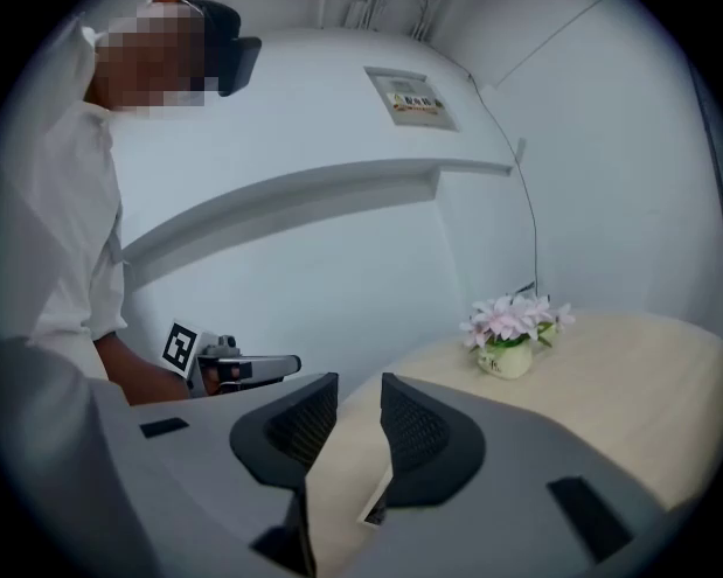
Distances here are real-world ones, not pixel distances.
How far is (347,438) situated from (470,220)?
1.01 metres

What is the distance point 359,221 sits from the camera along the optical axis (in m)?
0.79

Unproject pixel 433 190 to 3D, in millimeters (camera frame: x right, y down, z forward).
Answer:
(394, -535, 852)

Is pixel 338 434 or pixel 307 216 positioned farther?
pixel 307 216

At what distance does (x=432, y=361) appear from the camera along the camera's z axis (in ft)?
1.53

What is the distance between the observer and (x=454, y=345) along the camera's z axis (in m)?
0.51

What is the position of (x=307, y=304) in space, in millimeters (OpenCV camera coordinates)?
(-230, 65, 741)

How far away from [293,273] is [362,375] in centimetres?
56.7

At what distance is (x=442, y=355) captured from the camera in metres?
0.48

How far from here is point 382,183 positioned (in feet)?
2.65

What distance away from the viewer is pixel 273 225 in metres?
0.70

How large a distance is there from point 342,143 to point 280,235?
0.47m

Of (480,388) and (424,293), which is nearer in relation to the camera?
(480,388)

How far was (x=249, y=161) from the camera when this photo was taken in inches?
20.69

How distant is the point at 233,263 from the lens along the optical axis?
0.67 metres

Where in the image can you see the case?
[379,499]

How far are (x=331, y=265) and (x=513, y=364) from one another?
27.66 inches
